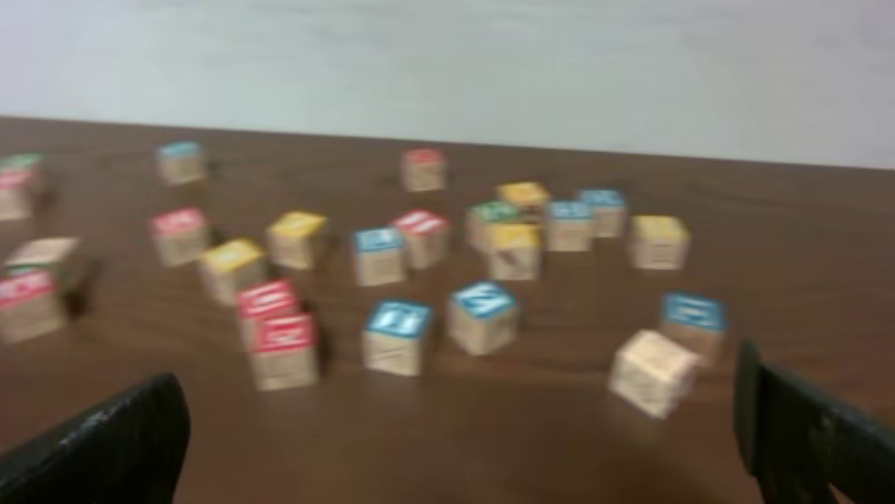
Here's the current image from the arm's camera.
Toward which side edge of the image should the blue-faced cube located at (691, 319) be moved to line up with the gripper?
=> left
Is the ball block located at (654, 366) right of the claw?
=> yes
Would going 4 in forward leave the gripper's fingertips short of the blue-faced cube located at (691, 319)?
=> yes
